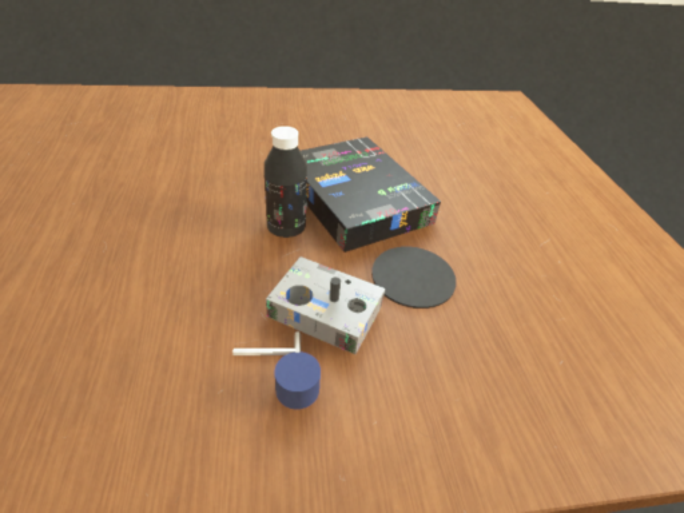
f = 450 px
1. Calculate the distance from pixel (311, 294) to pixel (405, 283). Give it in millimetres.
121
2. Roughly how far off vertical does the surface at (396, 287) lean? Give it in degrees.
90
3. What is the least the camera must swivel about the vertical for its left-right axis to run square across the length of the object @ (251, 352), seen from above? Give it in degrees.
83
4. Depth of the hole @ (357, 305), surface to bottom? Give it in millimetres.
11
